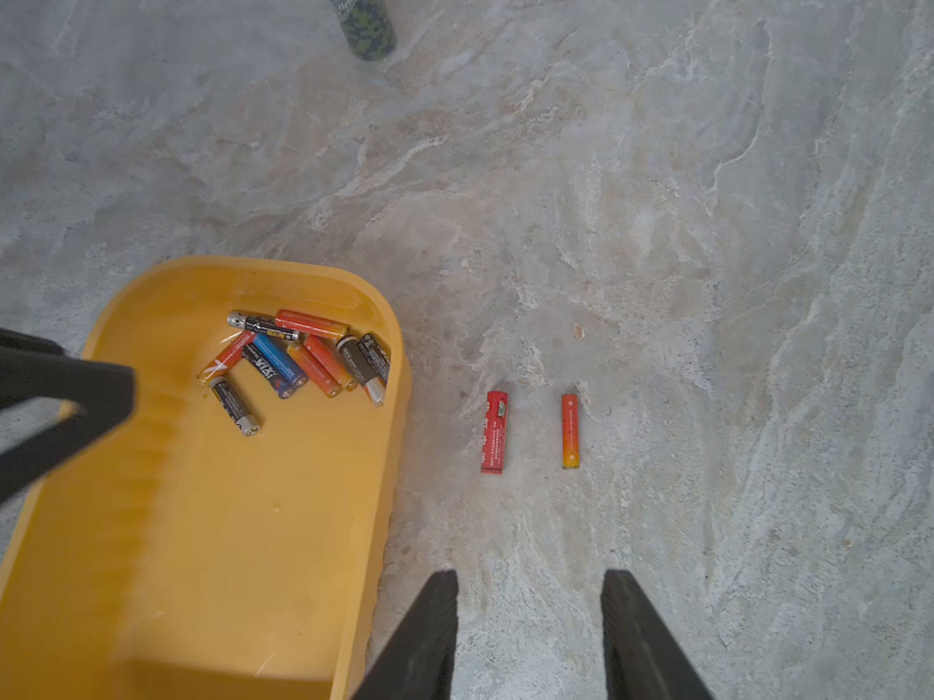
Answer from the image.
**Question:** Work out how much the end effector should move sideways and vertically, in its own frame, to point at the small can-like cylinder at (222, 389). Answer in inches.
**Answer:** You'd move 8.0 inches left and 2.2 inches down.

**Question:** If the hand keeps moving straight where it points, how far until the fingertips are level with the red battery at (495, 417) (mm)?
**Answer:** Roughly 155 millimeters ahead of the tips.

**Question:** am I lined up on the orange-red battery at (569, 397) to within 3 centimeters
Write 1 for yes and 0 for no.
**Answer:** 0

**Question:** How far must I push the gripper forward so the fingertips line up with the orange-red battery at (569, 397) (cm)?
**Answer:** Approx. 16.7 centimeters.

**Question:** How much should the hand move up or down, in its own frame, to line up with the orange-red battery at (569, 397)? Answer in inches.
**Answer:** Shift 2.3 inches down.

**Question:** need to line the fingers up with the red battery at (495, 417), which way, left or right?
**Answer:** For the red battery at (495, 417), it's left.

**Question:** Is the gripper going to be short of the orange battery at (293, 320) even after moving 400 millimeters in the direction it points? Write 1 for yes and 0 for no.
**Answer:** 0

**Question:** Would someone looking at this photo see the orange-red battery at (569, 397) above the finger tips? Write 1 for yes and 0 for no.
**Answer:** 1.

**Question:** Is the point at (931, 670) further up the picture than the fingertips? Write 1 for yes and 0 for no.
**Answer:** 0.

